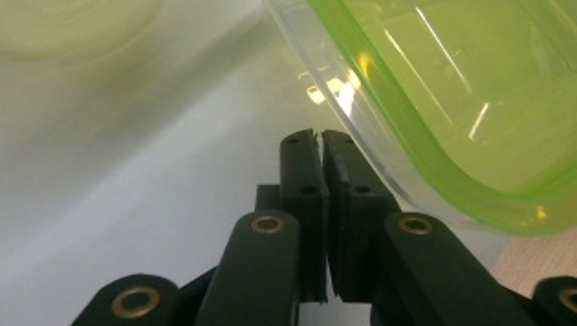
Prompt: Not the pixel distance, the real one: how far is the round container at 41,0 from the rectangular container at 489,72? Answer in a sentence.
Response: The 3D distance between the round container at 41,0 and the rectangular container at 489,72 comes to 17 centimeters.

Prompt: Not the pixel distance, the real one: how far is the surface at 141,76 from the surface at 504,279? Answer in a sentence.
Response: The 3D distance between the surface at 141,76 and the surface at 504,279 comes to 14 centimeters.

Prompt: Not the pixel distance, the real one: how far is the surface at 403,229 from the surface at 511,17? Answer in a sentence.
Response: The 3D distance between the surface at 403,229 and the surface at 511,17 comes to 16 centimeters.

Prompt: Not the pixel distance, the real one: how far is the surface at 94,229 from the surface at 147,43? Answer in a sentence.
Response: The 3D distance between the surface at 94,229 and the surface at 147,43 comes to 6 centimeters.

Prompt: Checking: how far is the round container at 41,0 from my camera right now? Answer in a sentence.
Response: Seen from the camera, the round container at 41,0 lies at a depth of 12 centimeters.

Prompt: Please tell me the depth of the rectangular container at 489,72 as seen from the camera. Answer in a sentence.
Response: The rectangular container at 489,72 lies at roughly 18 centimeters from the camera.

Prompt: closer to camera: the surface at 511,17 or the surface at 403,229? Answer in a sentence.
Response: Looking at the surface at 511,17 and the surface at 403,229, what sits nearer the lens is the surface at 403,229.

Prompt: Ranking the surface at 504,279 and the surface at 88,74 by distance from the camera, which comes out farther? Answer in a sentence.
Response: Ranking the surface at 504,279 and the surface at 88,74 by depth, the farther comes out as the surface at 504,279.

